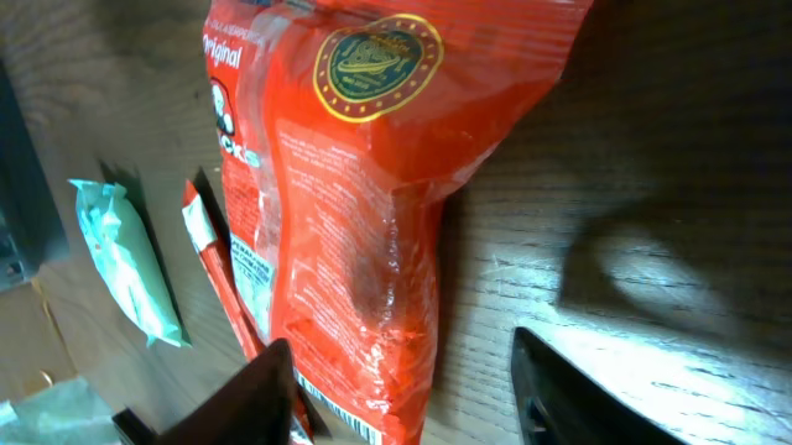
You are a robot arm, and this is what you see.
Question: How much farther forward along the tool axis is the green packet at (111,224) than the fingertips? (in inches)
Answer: 6.3 in.

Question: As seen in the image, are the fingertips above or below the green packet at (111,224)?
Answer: Below.

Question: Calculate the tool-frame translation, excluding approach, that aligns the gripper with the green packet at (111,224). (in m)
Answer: 0.182 m left / 0.038 m down.

